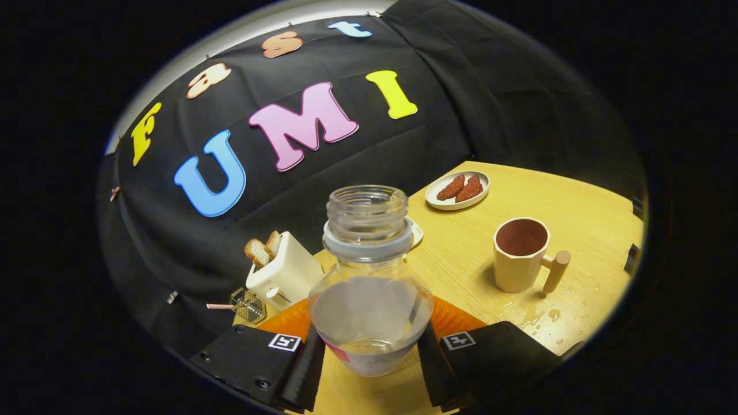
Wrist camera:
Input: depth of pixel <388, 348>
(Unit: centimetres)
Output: 7.2 centimetres
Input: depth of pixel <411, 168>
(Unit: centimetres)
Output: 80.8 centimetres
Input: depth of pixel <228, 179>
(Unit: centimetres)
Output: 55.7 centimetres
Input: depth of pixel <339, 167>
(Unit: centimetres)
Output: 69.9 centimetres
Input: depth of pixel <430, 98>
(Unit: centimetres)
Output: 76.2 centimetres
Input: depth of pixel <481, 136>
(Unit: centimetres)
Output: 83.6 centimetres
